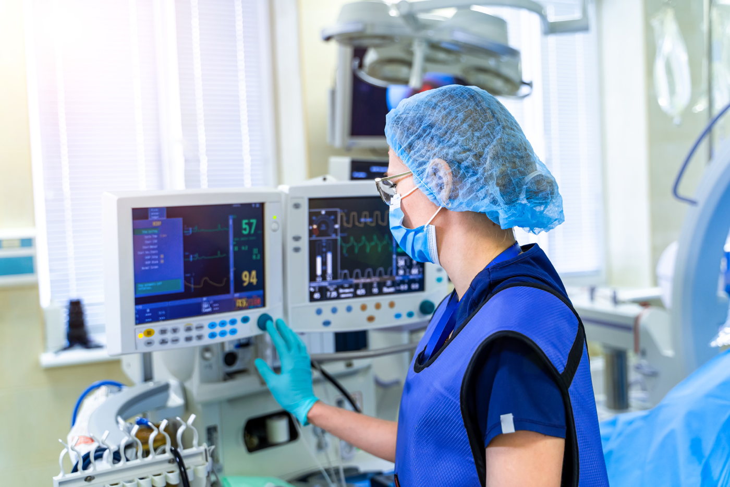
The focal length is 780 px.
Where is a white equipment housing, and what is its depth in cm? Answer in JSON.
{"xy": [207, 312], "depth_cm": 144.3}
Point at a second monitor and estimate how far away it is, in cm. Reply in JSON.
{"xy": [352, 262], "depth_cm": 160.6}
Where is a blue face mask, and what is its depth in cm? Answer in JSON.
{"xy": [414, 236], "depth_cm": 124.3}
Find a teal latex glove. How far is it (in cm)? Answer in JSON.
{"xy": [290, 372], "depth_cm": 146.2}
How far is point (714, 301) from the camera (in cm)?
197.5
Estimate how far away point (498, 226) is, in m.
1.192
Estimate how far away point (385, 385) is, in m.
2.094
